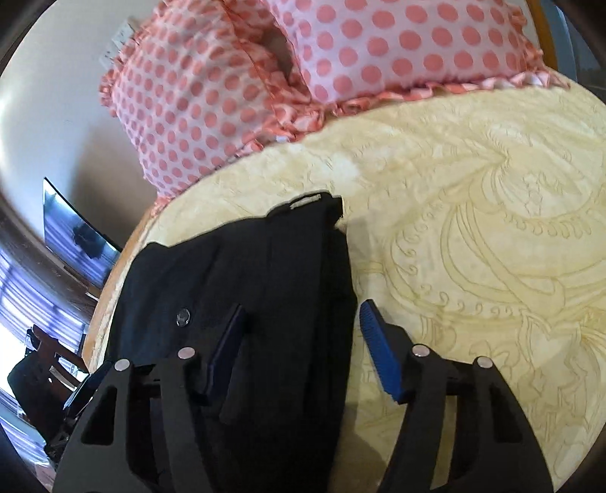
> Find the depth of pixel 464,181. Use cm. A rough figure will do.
13 cm
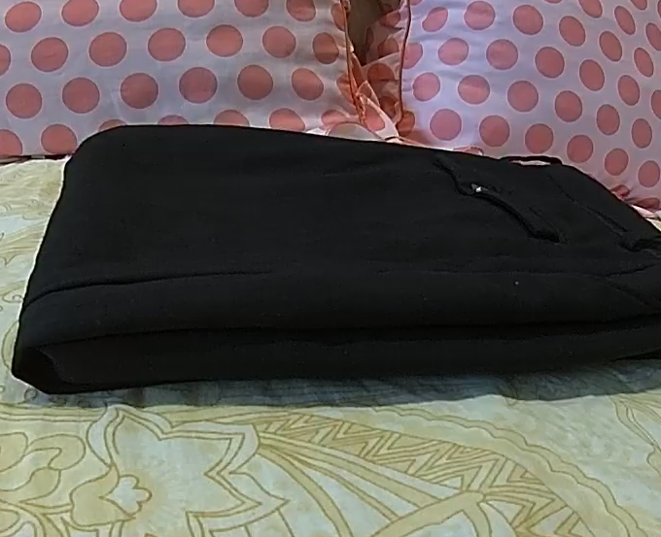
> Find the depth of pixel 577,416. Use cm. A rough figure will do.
19 cm
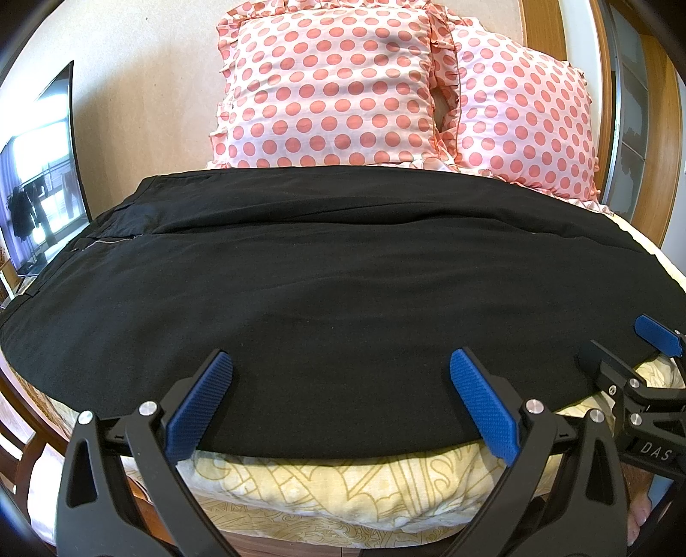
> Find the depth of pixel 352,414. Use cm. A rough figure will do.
9 cm
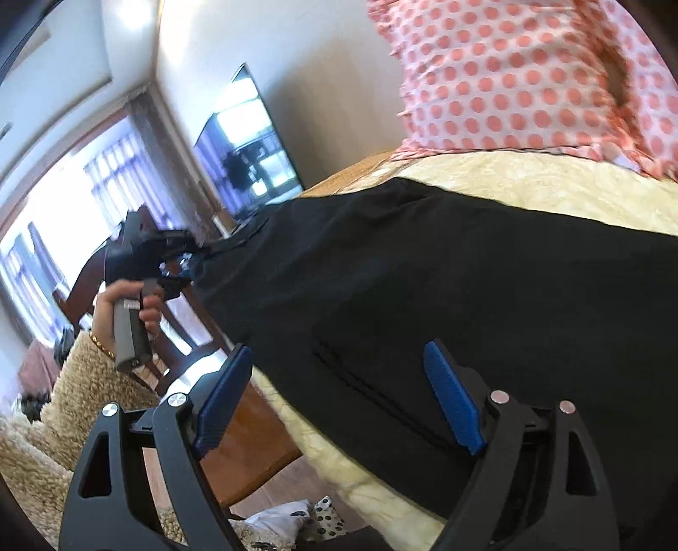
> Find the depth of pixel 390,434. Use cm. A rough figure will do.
10 cm
